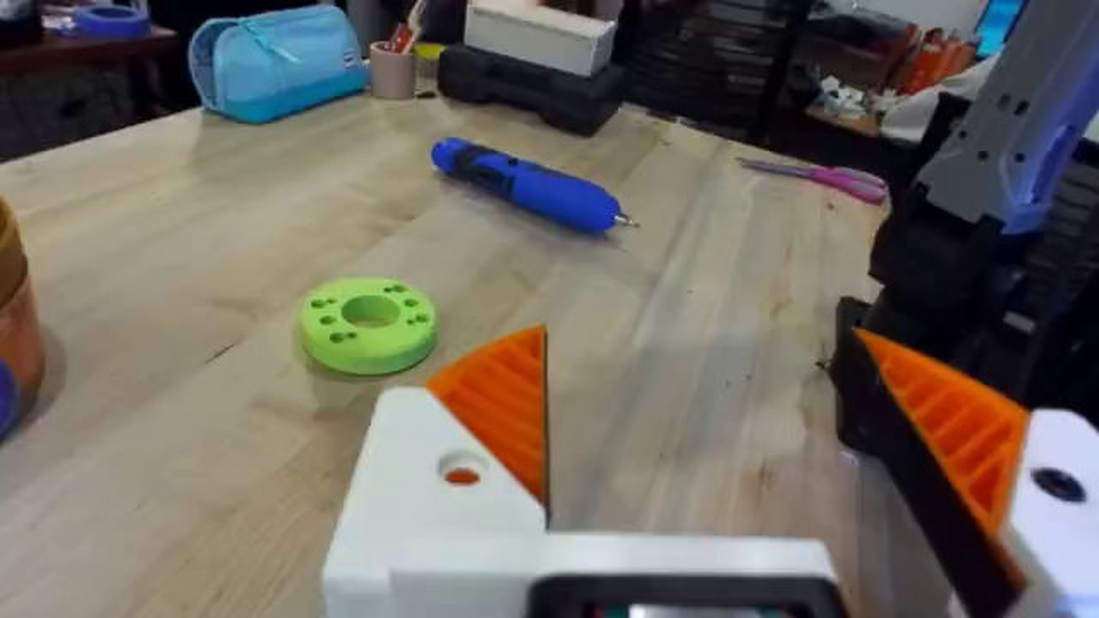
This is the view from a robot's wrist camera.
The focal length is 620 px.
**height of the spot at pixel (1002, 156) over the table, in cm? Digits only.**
19.2

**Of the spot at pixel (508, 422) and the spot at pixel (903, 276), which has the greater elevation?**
spot at pixel (508, 422)

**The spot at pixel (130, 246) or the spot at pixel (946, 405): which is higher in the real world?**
spot at pixel (946, 405)

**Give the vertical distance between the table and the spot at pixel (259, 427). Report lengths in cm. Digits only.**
0.0

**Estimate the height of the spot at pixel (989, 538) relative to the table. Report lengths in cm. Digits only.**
21.4

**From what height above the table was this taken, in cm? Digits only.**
27.6

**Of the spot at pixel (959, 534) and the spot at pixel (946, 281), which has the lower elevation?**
spot at pixel (946, 281)

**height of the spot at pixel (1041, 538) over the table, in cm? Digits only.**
21.9

